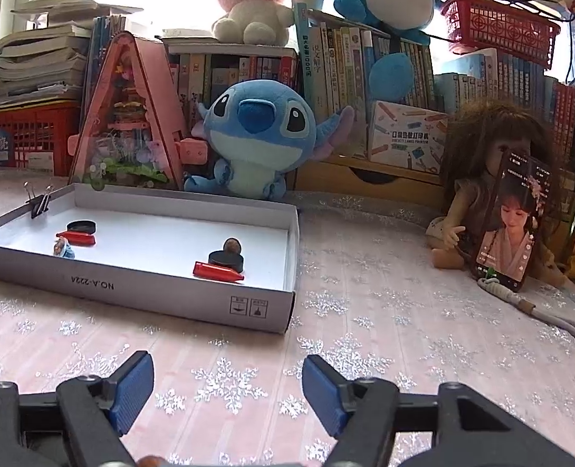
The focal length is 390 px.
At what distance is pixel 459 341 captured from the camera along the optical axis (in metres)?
0.307

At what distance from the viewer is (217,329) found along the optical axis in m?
0.279

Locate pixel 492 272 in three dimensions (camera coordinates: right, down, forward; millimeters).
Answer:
(257, 43, 439)

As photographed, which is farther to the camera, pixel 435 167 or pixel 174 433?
pixel 435 167

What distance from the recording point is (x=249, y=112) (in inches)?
18.57

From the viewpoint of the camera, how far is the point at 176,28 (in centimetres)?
73.8

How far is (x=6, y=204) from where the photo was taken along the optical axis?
1.509ft

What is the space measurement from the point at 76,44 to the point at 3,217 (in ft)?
1.253

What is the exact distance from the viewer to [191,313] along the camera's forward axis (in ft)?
0.916

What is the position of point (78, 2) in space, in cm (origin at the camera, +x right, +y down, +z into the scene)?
(-35.1, -42.5, 54.1)

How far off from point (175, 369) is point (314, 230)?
0.318 metres

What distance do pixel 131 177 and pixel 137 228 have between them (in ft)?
0.391

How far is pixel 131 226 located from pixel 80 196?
11.4 cm

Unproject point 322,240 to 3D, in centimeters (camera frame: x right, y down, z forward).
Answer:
(4.3, 0.8, 48.2)

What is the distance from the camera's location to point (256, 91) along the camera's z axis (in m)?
0.482

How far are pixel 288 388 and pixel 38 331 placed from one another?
178 millimetres

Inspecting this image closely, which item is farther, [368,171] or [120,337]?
[368,171]

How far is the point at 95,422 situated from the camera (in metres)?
0.064

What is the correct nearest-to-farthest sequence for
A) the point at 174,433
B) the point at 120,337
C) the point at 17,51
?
1. the point at 174,433
2. the point at 120,337
3. the point at 17,51

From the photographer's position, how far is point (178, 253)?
15.19 inches

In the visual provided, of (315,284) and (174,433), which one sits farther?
(315,284)

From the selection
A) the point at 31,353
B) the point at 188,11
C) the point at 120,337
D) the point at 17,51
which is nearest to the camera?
the point at 31,353

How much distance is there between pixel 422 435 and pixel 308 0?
2.143 ft
